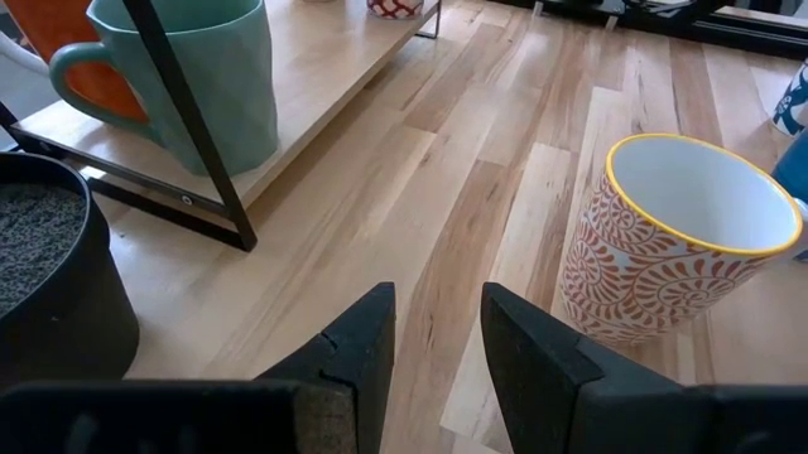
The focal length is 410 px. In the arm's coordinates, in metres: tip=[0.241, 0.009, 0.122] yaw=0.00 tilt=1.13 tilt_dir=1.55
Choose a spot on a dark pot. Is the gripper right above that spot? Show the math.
Dark pot: pixel (51, 291)
Where the gripper would land: below the picture
Error right in the picture ~ -0.150 m
Error up in the picture ~ 0.032 m
Picture right, in the arm's axes = (cos(yaw), sin(yaw)) = (cos(0.00), sin(0.00)) = (1.000, 0.000)
Picture up, in the arm's axes = (-sin(yaw), cos(yaw)) = (0.000, 1.000)
Move = error right * picture right + error up * picture up = -0.150 * (1.000, 0.000) + 0.032 * (0.000, 1.000) = (-0.150, 0.032) m
Target = tip + move = (0.241, 0.009) + (-0.150, 0.032) = (0.091, 0.041) m
Distance to move = sqrt((-0.150)**2 + 0.032**2) = 0.153 m
Lined up (within 0.02 m)? 0.153 >= 0.02, so no
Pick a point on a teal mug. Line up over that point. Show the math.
Teal mug: pixel (202, 76)
Where the gripper would land: below the picture
Error right in the picture ~ -0.120 m
Error up in the picture ~ 0.148 m
Picture right, in the arm's axes = (cos(yaw), sin(yaw)) = (cos(0.00), sin(0.00)) = (1.000, 0.000)
Picture up, in the arm's axes = (-sin(yaw), cos(yaw)) = (0.000, 1.000)
Move = error right * picture right + error up * picture up = -0.120 * (1.000, 0.000) + 0.148 * (0.000, 1.000) = (-0.120, 0.148) m
Target = tip + move = (0.241, 0.009) + (-0.120, 0.148) = (0.121, 0.157) m
Distance to move = sqrt((-0.120)**2 + 0.148**2) = 0.191 m
Lined up before moving (within 0.02 m)? 0.191 >= 0.02, so no
